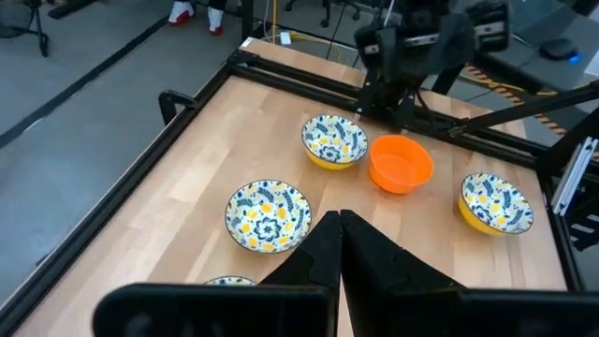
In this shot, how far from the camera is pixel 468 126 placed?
25.23 inches

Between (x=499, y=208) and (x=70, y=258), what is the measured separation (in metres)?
0.693

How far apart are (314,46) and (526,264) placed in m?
1.941

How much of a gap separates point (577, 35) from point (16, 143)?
246.6 centimetres

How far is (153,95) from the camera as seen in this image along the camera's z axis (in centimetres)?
192.8

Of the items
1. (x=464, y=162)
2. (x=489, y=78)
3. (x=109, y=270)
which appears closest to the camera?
(x=109, y=270)

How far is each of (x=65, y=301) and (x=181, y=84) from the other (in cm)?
187.8

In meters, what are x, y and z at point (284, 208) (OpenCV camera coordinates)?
(-0.029, 0.058, 0.486)

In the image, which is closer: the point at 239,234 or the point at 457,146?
the point at 239,234

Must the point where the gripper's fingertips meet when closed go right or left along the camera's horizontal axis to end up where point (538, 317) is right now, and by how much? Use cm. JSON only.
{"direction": "right", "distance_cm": 1.8}

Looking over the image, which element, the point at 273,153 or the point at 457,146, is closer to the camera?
the point at 273,153

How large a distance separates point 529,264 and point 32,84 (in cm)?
253.5

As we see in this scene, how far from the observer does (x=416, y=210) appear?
550 millimetres

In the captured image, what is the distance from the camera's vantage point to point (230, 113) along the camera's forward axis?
631 mm

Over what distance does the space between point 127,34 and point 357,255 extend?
9.257 feet

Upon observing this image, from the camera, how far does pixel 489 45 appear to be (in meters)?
0.350

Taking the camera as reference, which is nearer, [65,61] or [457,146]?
[457,146]

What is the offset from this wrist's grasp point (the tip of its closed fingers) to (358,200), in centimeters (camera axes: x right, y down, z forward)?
(9.1, 3.2, 43.4)

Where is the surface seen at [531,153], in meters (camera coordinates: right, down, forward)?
(0.516, -0.041, 0.676)

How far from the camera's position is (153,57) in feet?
7.105

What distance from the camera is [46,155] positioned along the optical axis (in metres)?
1.545

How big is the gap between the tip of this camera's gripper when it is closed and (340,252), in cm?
3.3

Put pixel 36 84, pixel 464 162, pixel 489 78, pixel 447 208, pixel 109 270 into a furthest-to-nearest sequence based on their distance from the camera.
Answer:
1. pixel 36 84
2. pixel 489 78
3. pixel 464 162
4. pixel 447 208
5. pixel 109 270

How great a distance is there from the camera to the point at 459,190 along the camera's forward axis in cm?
59.4

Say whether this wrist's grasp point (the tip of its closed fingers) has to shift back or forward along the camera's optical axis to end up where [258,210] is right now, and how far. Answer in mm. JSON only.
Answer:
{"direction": "forward", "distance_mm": 374}

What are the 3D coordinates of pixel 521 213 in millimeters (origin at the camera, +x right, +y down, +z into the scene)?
(382, 72, 522)

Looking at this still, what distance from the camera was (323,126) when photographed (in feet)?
1.959
